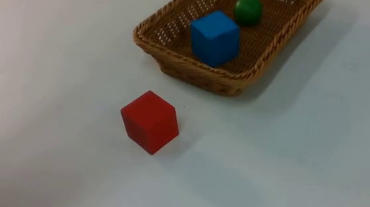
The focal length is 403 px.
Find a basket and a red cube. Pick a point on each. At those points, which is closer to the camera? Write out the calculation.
Basket: at (193, 73), depth: about 53.2 cm
Red cube: at (150, 122), depth: about 47.1 cm
Compare the depths: 47.1 < 53.2
Closer to the camera: red cube
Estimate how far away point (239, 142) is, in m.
0.508
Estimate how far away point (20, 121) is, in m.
0.546
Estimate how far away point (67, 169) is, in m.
0.490
